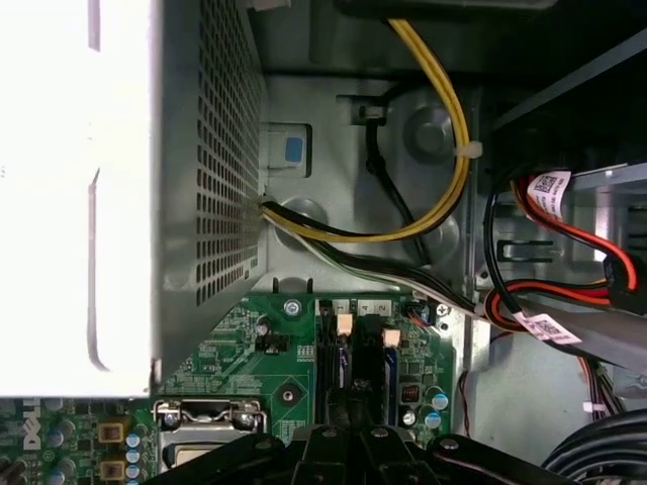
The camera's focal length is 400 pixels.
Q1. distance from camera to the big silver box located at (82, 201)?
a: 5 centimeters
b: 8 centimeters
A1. a

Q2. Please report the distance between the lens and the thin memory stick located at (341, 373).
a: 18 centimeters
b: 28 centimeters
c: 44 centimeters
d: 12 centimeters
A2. a

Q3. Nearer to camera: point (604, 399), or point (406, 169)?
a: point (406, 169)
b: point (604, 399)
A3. b

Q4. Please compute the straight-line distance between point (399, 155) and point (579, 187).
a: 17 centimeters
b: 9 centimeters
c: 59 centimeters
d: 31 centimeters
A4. b

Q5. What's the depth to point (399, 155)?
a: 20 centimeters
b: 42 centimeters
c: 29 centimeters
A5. a

